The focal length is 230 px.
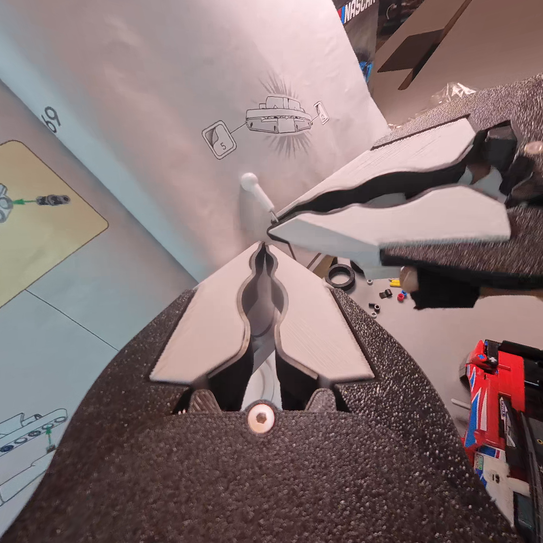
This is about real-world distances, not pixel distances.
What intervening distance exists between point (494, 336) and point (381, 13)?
4302mm

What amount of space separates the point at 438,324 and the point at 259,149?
0.286 meters

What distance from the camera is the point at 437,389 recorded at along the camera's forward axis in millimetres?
246

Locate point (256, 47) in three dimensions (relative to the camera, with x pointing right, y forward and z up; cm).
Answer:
(-0.9, 14.1, 13.7)

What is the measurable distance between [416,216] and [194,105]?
12.0cm

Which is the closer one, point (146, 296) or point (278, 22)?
point (146, 296)

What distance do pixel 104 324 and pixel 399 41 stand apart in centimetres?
109.4

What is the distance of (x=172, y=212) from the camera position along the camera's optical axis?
4.59 inches

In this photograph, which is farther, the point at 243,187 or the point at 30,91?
the point at 243,187

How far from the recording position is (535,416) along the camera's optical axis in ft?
0.583

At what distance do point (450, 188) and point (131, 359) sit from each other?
0.427 feet

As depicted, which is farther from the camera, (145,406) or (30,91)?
(30,91)

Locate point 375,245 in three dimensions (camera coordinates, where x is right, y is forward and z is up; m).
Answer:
(0.044, 0.098, 0.011)

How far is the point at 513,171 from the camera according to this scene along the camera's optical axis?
9.1 cm

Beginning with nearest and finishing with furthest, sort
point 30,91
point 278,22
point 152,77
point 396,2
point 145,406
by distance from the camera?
point 145,406 → point 30,91 → point 152,77 → point 278,22 → point 396,2

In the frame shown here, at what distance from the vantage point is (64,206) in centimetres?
9.6

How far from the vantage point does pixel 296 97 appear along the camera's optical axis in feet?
0.532

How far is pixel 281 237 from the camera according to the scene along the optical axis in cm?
13.3

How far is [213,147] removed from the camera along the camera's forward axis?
0.126 meters

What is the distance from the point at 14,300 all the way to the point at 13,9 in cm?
10.5

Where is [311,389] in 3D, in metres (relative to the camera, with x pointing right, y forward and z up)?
(0.012, 0.069, -0.035)

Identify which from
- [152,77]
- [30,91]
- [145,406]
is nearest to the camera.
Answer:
[145,406]

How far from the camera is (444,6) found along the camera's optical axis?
2.625ft
